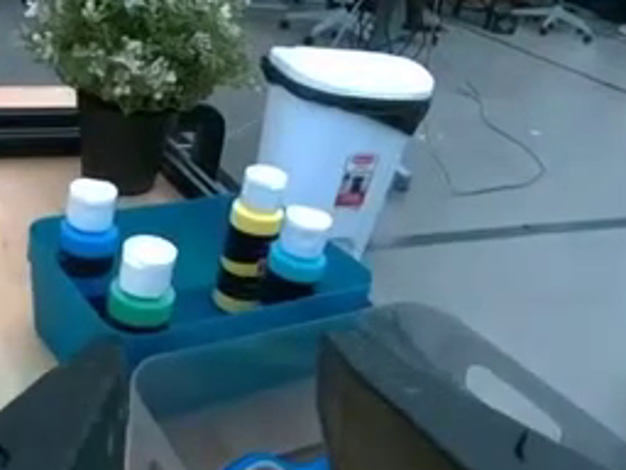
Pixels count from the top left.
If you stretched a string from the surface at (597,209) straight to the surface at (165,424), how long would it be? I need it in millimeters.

3231 mm

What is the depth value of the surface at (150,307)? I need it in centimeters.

38.8 cm

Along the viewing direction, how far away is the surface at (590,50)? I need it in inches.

233.8 in

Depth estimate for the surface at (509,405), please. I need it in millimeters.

420 mm

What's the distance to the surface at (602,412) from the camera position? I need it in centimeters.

213.4 cm

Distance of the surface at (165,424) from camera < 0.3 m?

nope

